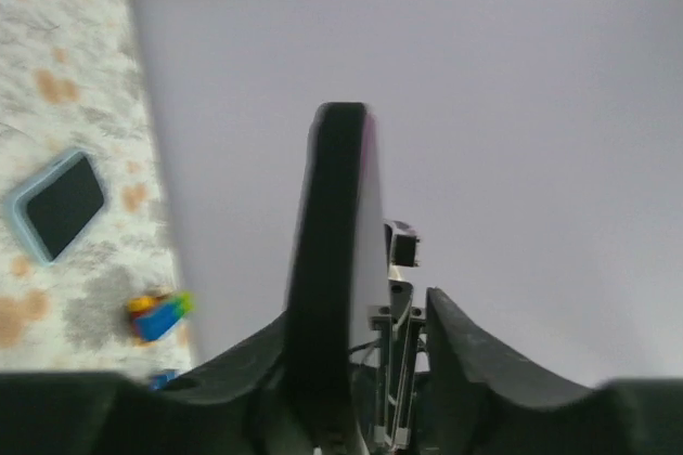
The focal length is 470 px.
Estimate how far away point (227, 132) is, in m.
0.784
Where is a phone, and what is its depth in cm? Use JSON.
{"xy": [52, 206], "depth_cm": 46.8}
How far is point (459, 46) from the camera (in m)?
0.786
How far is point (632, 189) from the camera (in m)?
0.813
